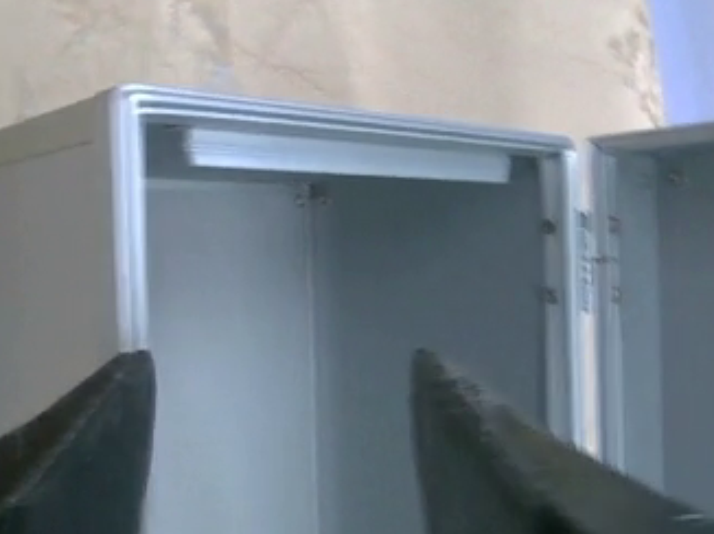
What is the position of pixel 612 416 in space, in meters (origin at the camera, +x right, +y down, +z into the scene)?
(0.078, 0.046, 0.273)

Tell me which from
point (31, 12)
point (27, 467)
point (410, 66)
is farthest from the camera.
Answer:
point (410, 66)

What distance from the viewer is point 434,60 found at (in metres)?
0.41

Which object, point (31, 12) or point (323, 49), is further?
point (323, 49)

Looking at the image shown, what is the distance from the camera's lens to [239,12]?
1.067 feet

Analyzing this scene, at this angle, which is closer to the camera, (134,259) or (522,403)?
(134,259)

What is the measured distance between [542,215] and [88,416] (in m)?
0.19

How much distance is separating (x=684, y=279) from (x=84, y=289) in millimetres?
201

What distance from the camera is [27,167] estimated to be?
7.65 inches

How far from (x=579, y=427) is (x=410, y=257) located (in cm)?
8.5

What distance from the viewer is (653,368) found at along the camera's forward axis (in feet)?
0.96

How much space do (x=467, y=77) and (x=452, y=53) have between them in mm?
15

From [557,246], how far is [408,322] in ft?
0.22

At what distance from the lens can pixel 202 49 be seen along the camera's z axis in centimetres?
31.3

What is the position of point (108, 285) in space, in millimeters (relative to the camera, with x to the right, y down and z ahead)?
(-49, 4, 167)

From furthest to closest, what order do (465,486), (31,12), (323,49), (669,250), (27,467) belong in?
(323,49) → (669,250) → (31,12) → (465,486) → (27,467)

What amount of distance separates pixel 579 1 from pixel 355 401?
292 millimetres

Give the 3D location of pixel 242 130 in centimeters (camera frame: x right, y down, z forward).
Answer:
(-2.5, -3.0, 18.5)

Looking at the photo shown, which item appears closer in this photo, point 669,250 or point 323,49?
point 669,250

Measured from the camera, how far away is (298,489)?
344 mm

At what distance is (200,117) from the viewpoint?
0.17 meters

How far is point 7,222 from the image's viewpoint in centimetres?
20.2

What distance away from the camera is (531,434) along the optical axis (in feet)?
0.34
